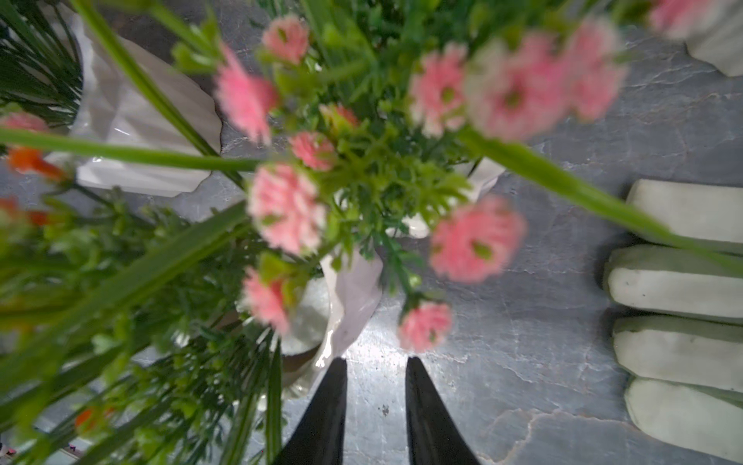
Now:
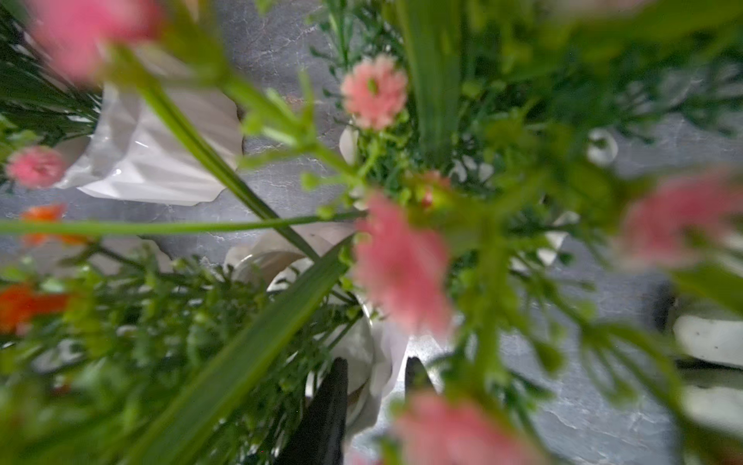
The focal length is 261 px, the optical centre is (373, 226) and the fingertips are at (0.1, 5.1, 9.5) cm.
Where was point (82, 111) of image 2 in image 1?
[64, 102]
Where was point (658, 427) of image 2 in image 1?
[602, 375]
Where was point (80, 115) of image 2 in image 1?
[62, 106]
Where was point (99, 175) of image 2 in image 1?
[80, 161]
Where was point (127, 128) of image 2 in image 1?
[106, 116]
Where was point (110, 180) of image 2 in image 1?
[91, 166]
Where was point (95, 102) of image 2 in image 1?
[76, 94]
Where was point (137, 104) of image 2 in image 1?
[116, 93]
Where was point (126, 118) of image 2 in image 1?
[105, 106]
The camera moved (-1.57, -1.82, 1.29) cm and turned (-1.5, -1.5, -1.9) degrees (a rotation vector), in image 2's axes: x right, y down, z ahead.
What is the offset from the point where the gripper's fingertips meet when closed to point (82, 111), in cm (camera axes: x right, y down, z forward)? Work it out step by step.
In image 1: (64, 102)
Lens distortion: small, but non-square pixels can throw off triangulation
Depth by eye ≈ 13.4 cm
Right of the camera ≈ -15.1 cm
Down from the camera ≈ -5.5 cm
From the fingertips = (right, down, depth) − fingertips = (-15.1, -5.5, 13.4) − (0.1, 5.1, 9.5) = (-15.2, -10.6, 3.9) cm
Between the fingers? no
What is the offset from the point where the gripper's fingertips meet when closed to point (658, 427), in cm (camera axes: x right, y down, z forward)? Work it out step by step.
In image 1: (602, 375)
Lens distortion: small
Without the rotation = (602, 375) rotated by (1.5, 1.5, 1.9) degrees = (606, 377)
Shift in x = 606 − 658 = -52 px
Pixels from centre = 606 − 373 = 233 px
Depth = (focal length × move right − pixels from centre × move ahead) ÷ shift = (261 × (-1.57) − 233 × 1.29) ÷ (-52) = (-409.77 − 300.57) ÷ (-52) = -710.34 ÷ (-52) = 13.7 cm
Right of the camera ≈ 15.0 cm
Down from the camera ≈ 10.0 cm
From the fingertips = (right, down, depth) − fingertips = (15.0, 10.0, 13.7) − (0.1, 5.1, 9.5) = (14.9, 4.9, 4.2) cm
Between the fingers? no
